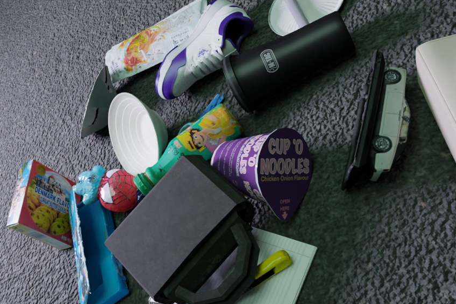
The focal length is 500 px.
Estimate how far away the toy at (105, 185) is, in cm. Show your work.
Endpoints: (73, 186), (136, 202)
Physical span ~ 12.7 cm
Span in the image = sqrt((136 - 73)**2 + (202 - 186)**2) = 65 px
Depth = focal length * physical span / span in the image = 500 * 12.7 / 65 = 97.7 cm
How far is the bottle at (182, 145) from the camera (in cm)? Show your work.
Endpoints: (136, 187), (234, 116)
Physical span ~ 21.5 cm
Span in the image = sqrt((234 - 136)**2 + (187 - 116)**2) = 121 px
Depth = focal length * physical span / span in the image = 500 * 21.5 / 121 = 88.8 cm
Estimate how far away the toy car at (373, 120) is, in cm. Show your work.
Endpoints: (378, 51), (349, 188)
Physical span ~ 20.0 cm
Span in the image = sqrt((378 - 349)**2 + (188 - 51)**2) = 140 px
Depth = focal length * physical span / span in the image = 500 * 20.0 / 140 = 71.4 cm
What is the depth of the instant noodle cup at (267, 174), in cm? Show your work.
Endpoints: (216, 147), (299, 205)
Physical span ~ 15.8 cm
Span in the image = sqrt((299 - 216)**2 + (205 - 147)**2) = 101 px
Depth = focal length * physical span / span in the image = 500 * 15.8 / 101 = 78.2 cm
